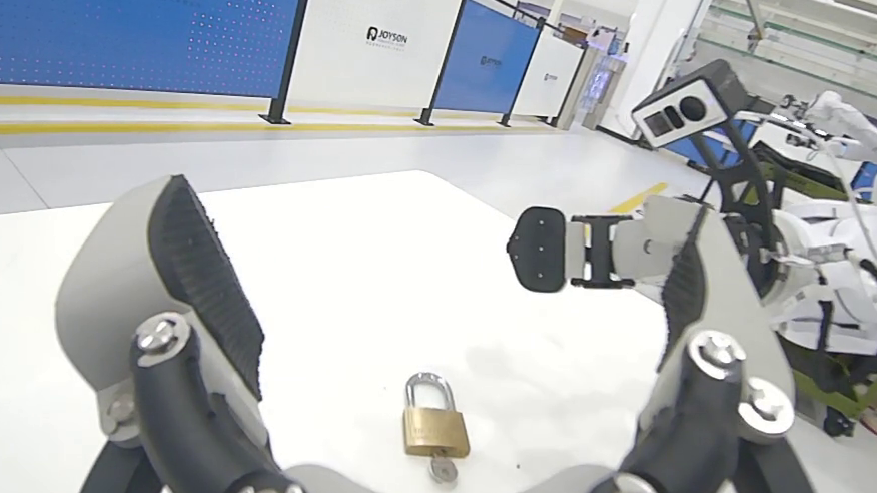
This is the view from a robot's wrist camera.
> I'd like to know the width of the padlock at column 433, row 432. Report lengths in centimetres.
approx. 4.2cm
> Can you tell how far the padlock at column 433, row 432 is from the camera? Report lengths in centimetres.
approx. 33.0cm
